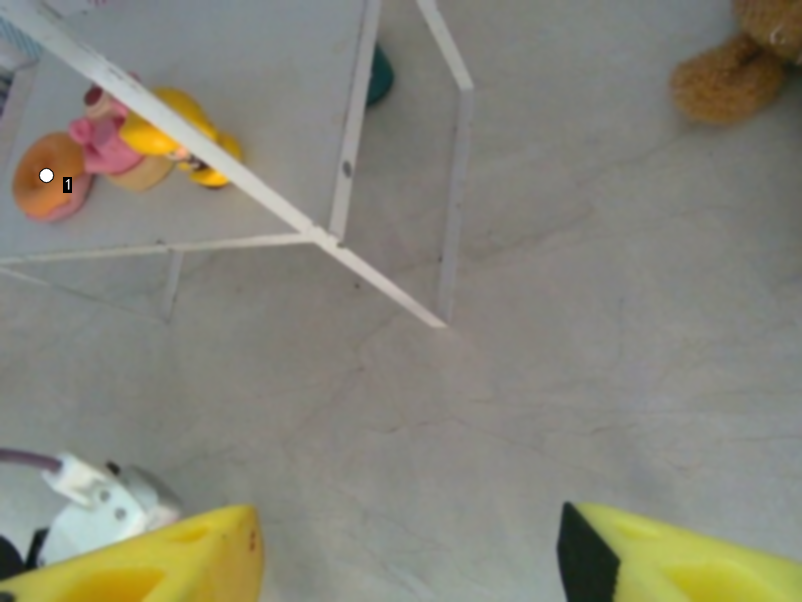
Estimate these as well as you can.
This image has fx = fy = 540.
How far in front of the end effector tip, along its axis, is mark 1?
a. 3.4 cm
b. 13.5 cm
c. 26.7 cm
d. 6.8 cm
c
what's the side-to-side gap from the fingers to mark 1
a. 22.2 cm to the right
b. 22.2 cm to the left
b
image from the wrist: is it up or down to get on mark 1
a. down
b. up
b
